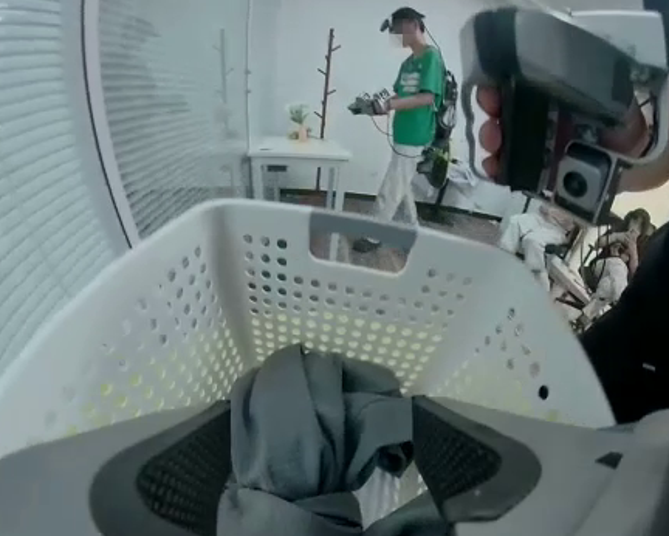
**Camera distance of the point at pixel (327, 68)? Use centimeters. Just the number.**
175.3

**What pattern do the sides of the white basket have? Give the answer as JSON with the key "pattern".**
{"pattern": "rows of small round holes"}

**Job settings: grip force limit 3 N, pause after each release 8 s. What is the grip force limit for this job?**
The grip force limit is 3 N.

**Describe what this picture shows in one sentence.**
A gripper holds a dark grey cloth in a white plastic laundry basket, while another hand-held device with a camera is at the upper right and a person in a green T-shirt stands in the background.

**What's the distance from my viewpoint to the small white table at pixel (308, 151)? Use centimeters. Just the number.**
129.9

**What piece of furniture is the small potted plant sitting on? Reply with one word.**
Table

